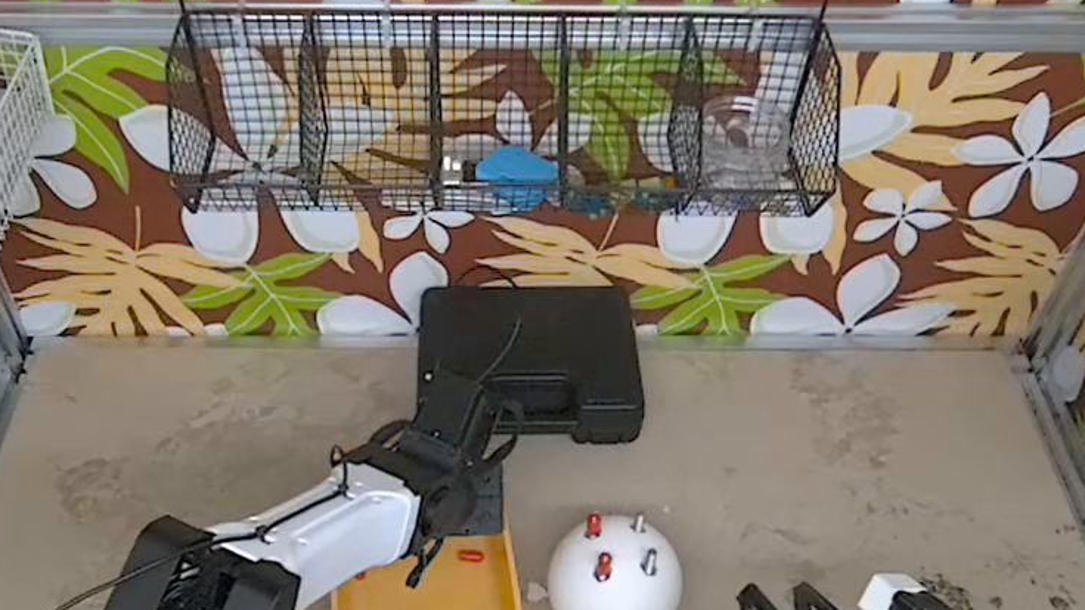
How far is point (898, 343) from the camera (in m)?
1.27
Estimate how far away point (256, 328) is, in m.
1.26
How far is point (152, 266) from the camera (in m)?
1.19
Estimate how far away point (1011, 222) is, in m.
1.14
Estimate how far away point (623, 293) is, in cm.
120.9
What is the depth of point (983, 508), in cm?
109.2
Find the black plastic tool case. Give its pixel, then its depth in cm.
(486, 356), 115.8 cm
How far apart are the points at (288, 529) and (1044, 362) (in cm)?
100.8
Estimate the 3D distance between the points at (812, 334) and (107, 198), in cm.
79.9
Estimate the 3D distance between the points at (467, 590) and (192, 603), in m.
0.44
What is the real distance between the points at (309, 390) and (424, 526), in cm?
46.5
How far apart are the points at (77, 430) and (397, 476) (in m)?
0.56
